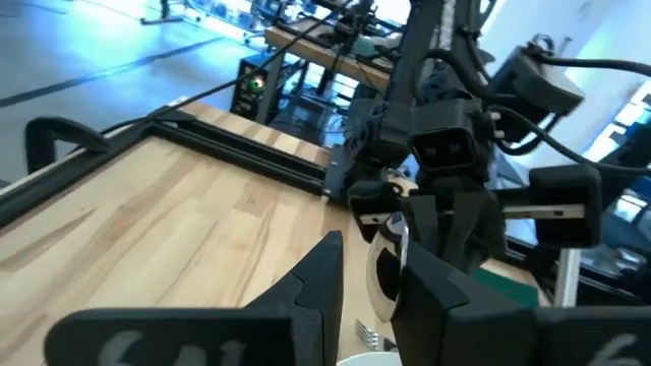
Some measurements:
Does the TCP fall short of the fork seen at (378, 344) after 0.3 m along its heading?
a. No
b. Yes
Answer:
a. No
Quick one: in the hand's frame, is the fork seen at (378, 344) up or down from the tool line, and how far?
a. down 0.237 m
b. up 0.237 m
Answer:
a. down 0.237 m
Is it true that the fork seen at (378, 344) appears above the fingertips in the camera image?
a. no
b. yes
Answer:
a. no
